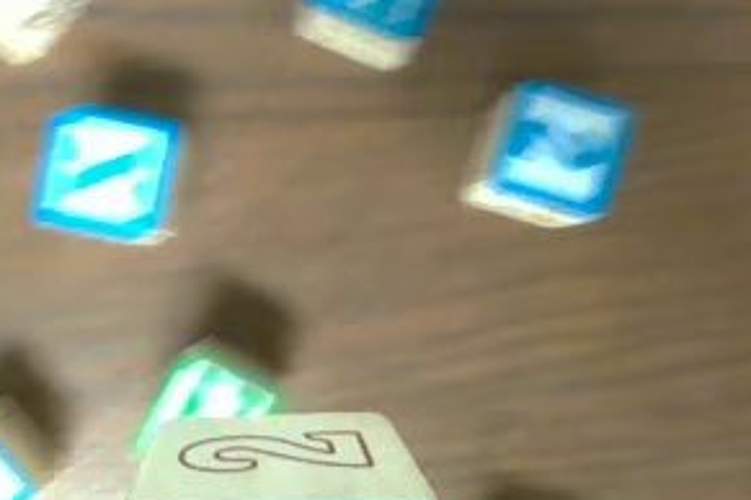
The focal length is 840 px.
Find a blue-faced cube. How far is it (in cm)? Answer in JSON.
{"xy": [109, 168], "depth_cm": 21.7}
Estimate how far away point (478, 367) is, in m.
0.245
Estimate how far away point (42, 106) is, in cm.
24.9
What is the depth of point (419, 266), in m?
0.245
